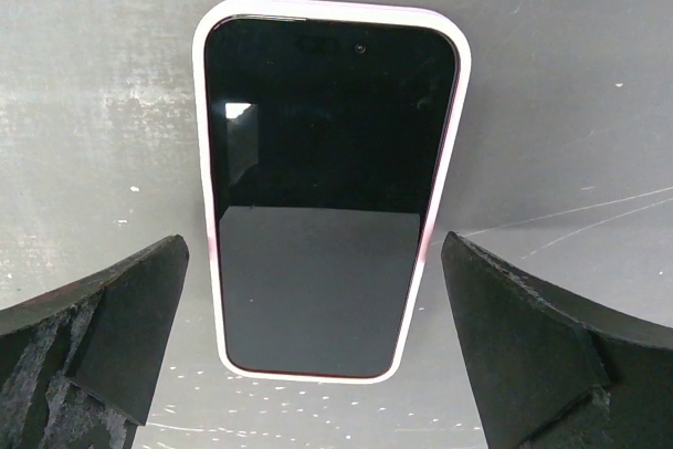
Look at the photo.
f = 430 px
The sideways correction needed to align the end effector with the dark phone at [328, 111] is 0.2 inches to the right.
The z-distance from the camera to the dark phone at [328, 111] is 4.9 inches.
